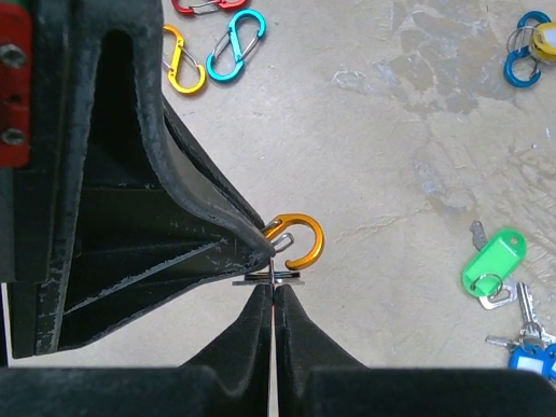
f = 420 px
Which direction should a lid resting on the orange clip seen at (282, 221) be shifted in the image to cover the green-tagged key seen at (500, 258) instead, right or left?
1: left
2: right
2
If a robot used the blue clip seen at (230, 37)'s position as its estimate of where the green-tagged key seen at (500, 258) is, which way would that estimate be off in the image, right or left?
1: left
2: right
1
